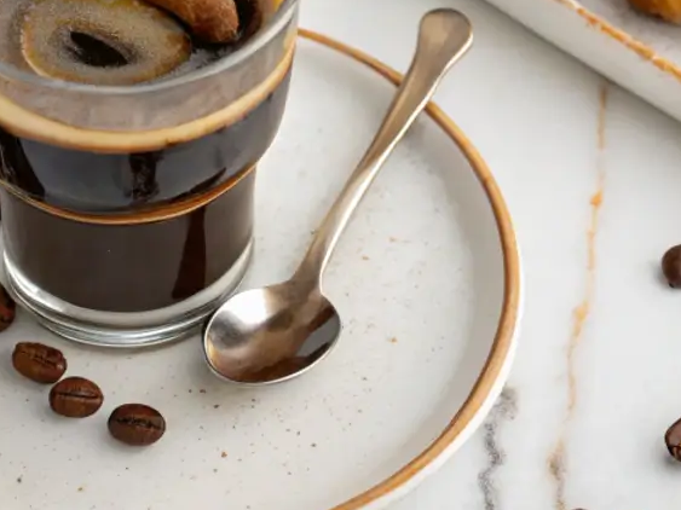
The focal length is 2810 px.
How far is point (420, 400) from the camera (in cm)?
52.9
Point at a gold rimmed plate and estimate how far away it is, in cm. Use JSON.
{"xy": [224, 444], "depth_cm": 52.4}
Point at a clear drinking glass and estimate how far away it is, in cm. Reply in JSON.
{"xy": [136, 146], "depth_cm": 51.1}
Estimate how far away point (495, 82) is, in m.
0.613
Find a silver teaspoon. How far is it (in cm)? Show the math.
Position in the image: (300, 300)
Opposite edges: (237, 383), (461, 15)
Span in the image = √((461 - 237)² + (383 - 15)²) = 431 px
Real span ≈ 8.4 cm
Depth = focal length × real span / span in the image = 2810 × 8.4 / 431 = 54.8 cm
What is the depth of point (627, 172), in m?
0.597
